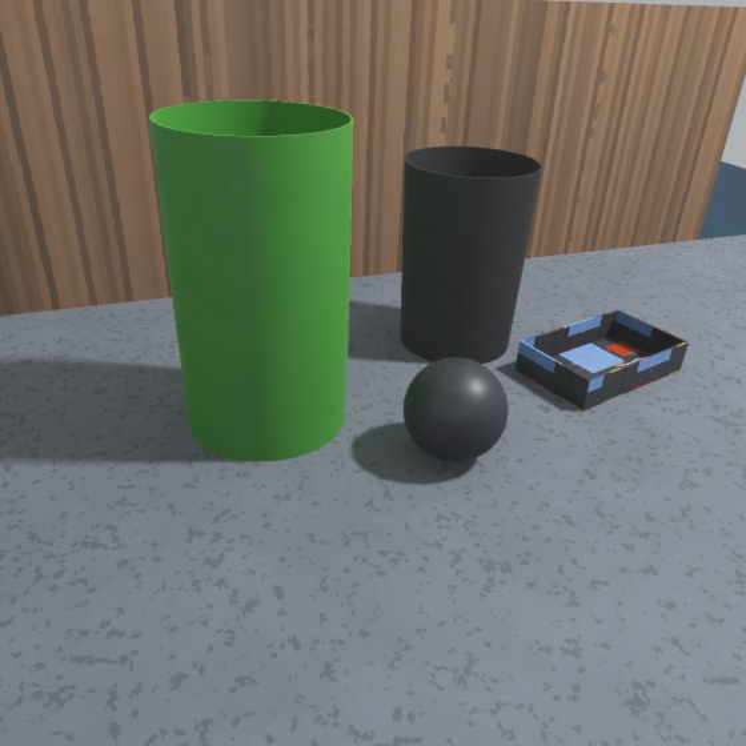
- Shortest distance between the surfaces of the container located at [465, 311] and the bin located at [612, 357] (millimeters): 20
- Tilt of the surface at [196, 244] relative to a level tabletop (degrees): 90
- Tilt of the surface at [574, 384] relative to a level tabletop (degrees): 90
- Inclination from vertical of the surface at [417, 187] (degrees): 2
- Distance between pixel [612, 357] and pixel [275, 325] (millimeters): 316
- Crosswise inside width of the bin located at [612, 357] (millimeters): 68
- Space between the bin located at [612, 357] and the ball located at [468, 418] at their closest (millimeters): 82
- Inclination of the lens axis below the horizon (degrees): 30
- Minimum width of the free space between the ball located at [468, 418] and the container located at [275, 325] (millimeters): 43
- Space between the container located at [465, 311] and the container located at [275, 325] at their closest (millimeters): 84
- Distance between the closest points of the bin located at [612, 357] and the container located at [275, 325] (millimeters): 149
